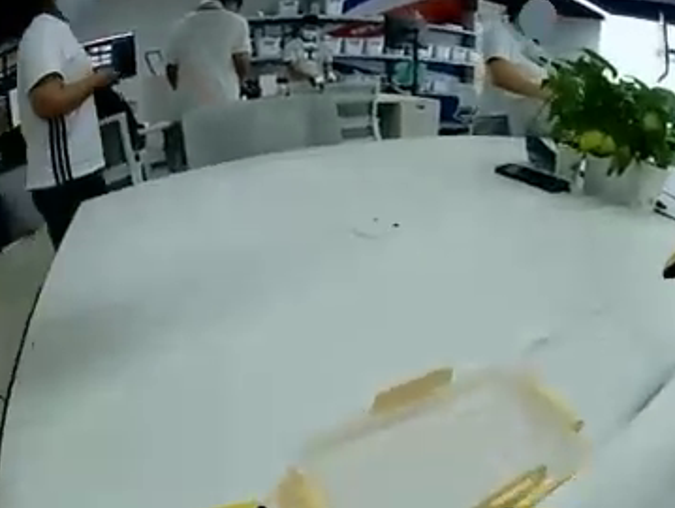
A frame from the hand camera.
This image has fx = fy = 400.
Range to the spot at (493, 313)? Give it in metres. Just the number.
0.357

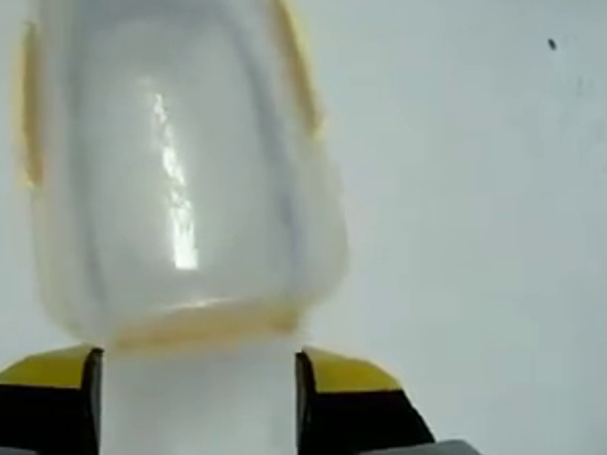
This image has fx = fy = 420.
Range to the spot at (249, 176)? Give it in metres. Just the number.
0.215

